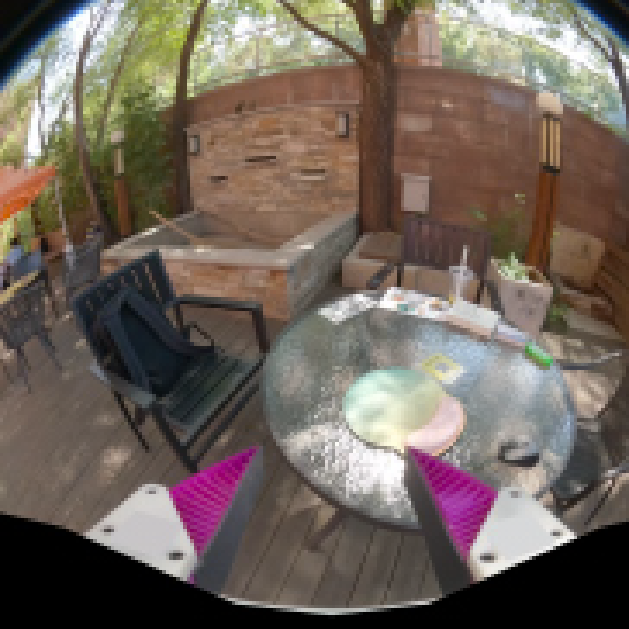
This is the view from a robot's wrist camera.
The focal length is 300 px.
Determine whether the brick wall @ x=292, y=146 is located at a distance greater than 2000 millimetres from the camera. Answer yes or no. yes
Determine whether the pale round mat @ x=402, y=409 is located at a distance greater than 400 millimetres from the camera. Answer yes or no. yes
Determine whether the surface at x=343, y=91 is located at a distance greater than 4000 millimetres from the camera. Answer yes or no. no
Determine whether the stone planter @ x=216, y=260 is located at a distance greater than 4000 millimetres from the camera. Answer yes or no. no
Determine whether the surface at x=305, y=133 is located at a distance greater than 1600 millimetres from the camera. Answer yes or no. yes
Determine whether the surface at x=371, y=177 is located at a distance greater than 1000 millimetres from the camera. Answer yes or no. yes
